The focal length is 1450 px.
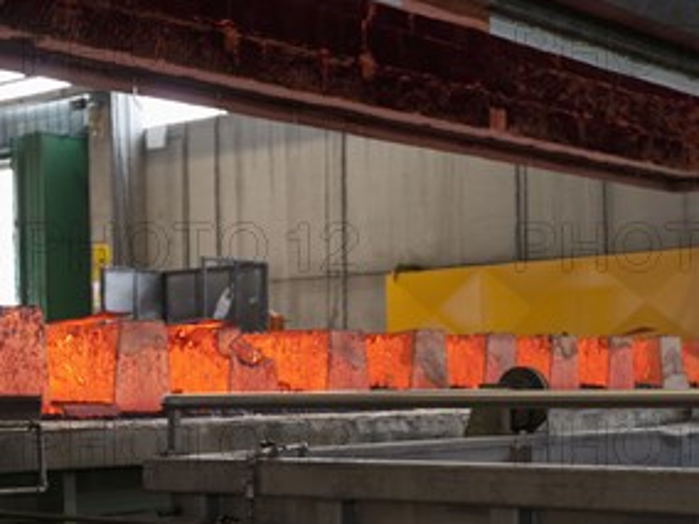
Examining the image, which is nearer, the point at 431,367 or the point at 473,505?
the point at 473,505

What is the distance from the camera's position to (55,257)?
929 inches

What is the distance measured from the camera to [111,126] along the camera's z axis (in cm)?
2413

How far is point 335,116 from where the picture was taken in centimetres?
1112

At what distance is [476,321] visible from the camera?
66.1 ft

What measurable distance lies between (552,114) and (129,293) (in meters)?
7.13

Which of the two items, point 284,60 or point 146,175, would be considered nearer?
point 284,60

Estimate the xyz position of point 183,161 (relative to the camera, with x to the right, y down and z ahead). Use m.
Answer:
(-2.79, -1.69, 24.29)

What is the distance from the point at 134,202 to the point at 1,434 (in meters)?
18.3

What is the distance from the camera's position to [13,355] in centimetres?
753

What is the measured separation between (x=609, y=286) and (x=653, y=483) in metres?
14.7

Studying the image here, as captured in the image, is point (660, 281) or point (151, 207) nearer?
point (660, 281)

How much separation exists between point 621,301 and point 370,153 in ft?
17.0

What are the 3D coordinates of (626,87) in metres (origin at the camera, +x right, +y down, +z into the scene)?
(2.19, -1.38, 11.69)

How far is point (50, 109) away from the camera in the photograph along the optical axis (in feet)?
79.2

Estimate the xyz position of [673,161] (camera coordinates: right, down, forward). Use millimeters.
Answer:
(3093, -960, 14141)

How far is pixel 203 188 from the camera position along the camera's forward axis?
24.0 m

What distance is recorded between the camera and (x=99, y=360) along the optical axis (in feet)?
26.1

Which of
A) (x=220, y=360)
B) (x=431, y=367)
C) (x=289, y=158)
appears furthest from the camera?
(x=289, y=158)

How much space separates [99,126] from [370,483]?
1992 cm

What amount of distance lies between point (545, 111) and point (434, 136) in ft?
3.20

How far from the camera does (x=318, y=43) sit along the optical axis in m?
9.90

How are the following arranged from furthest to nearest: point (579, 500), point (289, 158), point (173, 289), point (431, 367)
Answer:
point (289, 158), point (173, 289), point (431, 367), point (579, 500)
